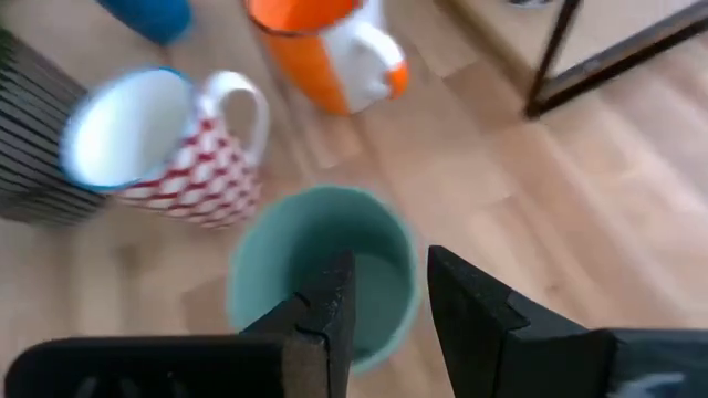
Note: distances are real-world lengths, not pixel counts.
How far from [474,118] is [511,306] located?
23.9 cm

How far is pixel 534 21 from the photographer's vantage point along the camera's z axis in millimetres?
250

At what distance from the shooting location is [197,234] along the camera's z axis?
0.293 metres

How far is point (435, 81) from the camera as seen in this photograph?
0.305 m

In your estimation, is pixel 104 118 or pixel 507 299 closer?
pixel 507 299

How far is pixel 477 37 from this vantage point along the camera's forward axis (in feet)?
1.029

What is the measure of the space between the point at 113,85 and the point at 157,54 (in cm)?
20.3

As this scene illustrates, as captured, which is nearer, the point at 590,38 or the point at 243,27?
the point at 590,38

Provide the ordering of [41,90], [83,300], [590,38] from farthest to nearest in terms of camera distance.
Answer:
[83,300]
[41,90]
[590,38]

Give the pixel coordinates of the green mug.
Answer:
(315, 266)

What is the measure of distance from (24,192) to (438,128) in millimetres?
321

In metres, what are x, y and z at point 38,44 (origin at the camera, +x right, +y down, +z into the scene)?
(-0.404, -0.194, 0.444)

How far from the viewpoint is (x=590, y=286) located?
22.2cm

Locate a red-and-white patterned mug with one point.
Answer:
[167, 144]

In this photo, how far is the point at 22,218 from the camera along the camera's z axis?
29.3 cm

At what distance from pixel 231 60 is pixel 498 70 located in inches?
10.17

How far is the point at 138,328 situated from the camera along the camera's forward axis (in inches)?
10.68

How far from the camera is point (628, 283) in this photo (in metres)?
0.219

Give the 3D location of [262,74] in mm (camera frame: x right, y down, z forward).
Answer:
(-96, -122, 348)
